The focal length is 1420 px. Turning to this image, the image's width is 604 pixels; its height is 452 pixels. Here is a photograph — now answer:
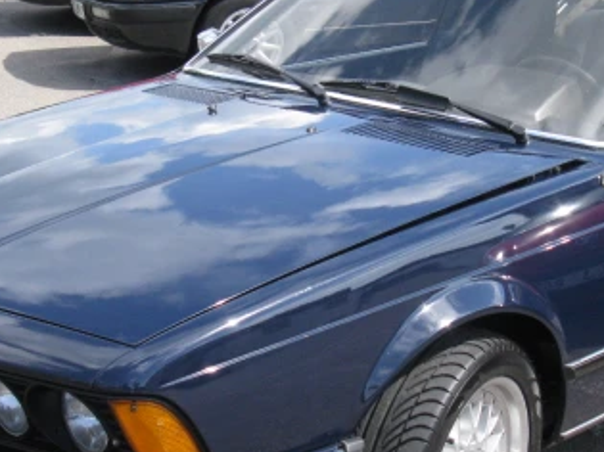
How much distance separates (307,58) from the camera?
4.45 meters

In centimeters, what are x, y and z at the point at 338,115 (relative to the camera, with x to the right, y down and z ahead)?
(10, -31, 402)

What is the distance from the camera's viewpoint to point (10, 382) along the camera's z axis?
2.92 meters

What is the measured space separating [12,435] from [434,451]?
0.91 metres

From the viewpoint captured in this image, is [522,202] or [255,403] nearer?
[255,403]

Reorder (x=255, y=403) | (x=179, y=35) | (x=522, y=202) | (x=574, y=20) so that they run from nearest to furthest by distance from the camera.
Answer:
(x=255, y=403), (x=522, y=202), (x=574, y=20), (x=179, y=35)

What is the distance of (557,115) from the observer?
12.8 ft

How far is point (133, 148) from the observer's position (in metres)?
3.85

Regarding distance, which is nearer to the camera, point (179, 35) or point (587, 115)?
point (587, 115)

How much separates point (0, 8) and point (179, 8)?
446cm

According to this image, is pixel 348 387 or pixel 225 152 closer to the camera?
pixel 348 387

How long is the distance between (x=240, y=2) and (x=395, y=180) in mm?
6347

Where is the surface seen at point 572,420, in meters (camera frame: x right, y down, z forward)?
(0.72, 0.52, 3.72)

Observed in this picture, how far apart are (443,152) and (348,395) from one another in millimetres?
912

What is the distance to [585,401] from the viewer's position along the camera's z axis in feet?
12.2

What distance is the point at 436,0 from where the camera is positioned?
4.32m

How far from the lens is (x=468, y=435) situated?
3.37m

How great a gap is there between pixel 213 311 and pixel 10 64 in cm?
820

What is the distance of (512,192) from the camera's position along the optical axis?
3.51m

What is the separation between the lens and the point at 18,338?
291 centimetres

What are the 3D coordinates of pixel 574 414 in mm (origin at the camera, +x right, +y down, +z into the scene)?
(720, 500, 3711)

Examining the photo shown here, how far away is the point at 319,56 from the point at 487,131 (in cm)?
78

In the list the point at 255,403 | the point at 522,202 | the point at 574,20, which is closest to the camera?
the point at 255,403
